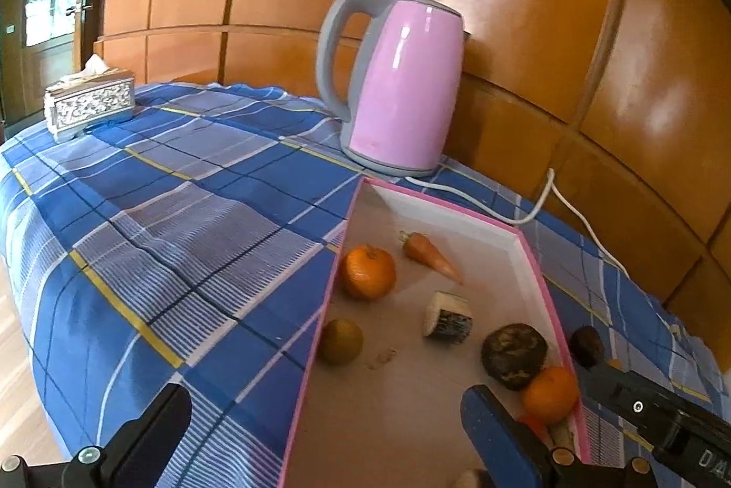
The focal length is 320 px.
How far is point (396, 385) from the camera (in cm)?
18.6
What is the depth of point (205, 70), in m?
0.65
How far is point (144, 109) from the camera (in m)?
0.49
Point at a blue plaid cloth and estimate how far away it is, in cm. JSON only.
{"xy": [159, 250], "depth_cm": 23.0}
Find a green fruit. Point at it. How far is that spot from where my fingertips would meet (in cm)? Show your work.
Where the fingertips would meet: pixel (324, 374), depth ≈ 13.1 cm
Green fruit: pixel (340, 342), depth ≈ 17.6 cm
Ahead = object depth - fingertip depth = 17.6 - 13.1 = 4.5 cm
Right of the fingertips ≈ 0.9 cm
Down from the fingertips ≈ -0.6 cm
Straight-line distance = √(ahead² + right² + down²) = √(4.5² + 0.9² + (-0.6)²) = 4.6 cm
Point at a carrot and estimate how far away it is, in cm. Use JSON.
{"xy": [431, 254], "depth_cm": 26.3}
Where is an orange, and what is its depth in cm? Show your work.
Pixel: (368, 272)
Edge pixels: (367, 245), (367, 301)
Apparent size = 301 - 245 = 56 px
True size ≈ 3.8 cm
Distance = focal length × true size / apparent size = 320 × 3.8 / 56 = 21.7 cm
